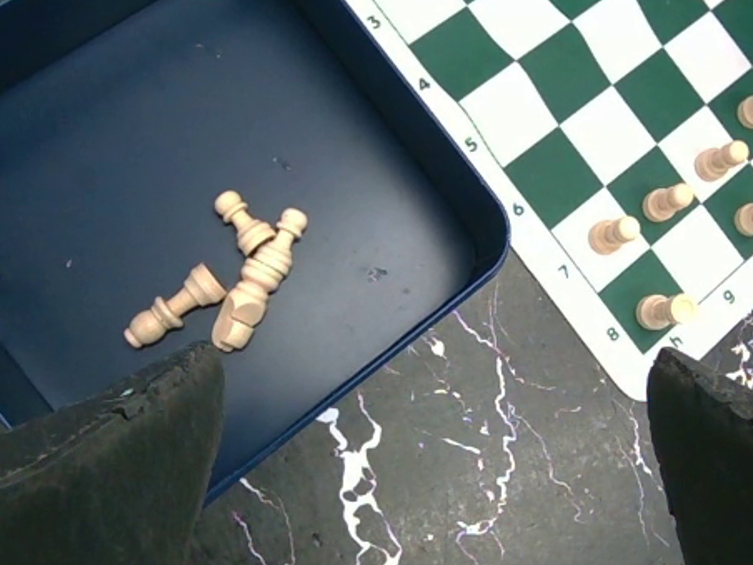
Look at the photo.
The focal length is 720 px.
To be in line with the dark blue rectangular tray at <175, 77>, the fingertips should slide 11.5 centimeters left.
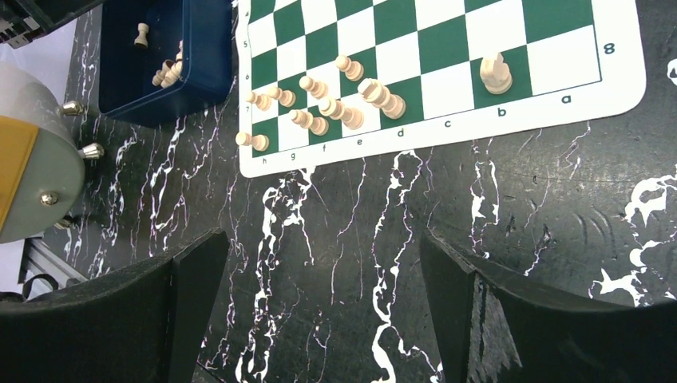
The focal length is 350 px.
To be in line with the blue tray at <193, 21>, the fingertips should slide 13.9 centimeters left.
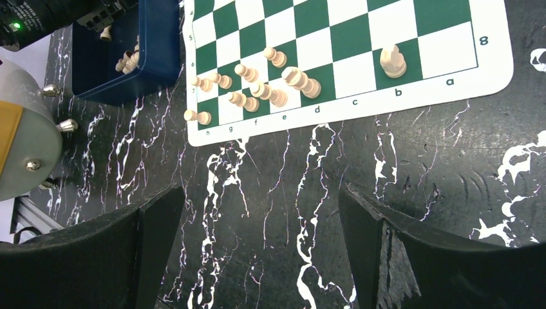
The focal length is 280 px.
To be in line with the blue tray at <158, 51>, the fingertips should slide 13.9 centimeters left.
